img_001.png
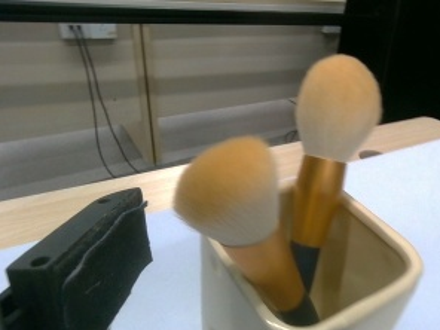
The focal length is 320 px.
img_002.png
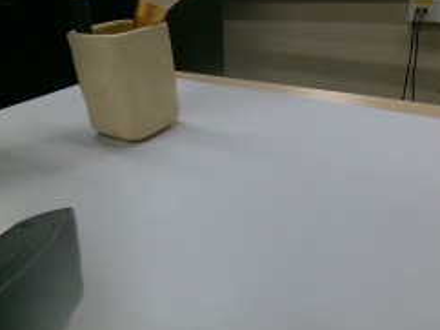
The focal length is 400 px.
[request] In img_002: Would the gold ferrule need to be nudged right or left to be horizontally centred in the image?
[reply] right
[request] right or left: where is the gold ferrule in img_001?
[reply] right
